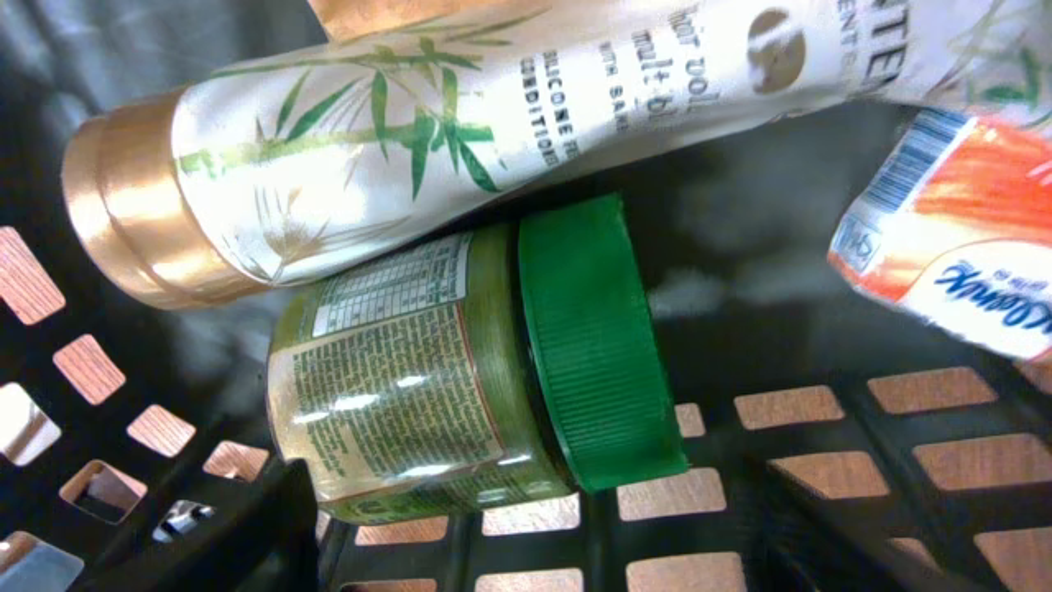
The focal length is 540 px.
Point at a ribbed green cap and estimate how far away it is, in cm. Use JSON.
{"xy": [604, 385], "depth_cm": 9.7}
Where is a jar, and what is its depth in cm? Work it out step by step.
Pixel: (469, 397)
Opposite edges: (271, 427), (651, 332)
Span in the image = √((651 − 271)² + (427 − 332)²) = 392 px
Actual span ≈ 7.7 cm
Depth = focal length × actual span ÷ span in the image = 540 × 7.7 ÷ 392 = 10.6 cm
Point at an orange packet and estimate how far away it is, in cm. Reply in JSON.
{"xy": [941, 249], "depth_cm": 12.4}
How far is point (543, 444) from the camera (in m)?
0.101
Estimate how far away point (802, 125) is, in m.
0.132
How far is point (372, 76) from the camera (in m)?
0.094
